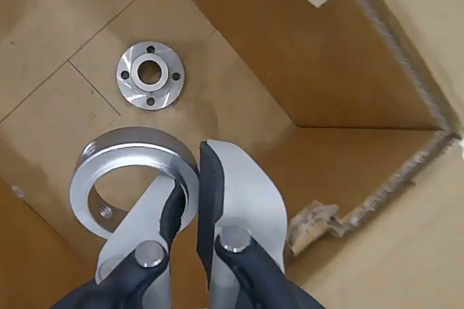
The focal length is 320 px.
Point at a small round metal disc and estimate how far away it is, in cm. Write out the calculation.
Position in the image: (167, 59)
Endpoints: (139, 43), (161, 109)
Span in the image = sqrt((161 - 139)^2 + (109 - 43)^2) = 70 px
Actual span ≈ 5.8 cm
Distance from the camera = focal length * actual span / span in the image = 320 * 5.8 / 70 = 26.5 cm
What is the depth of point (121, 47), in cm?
26.9
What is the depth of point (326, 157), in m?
0.209
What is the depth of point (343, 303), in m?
0.145
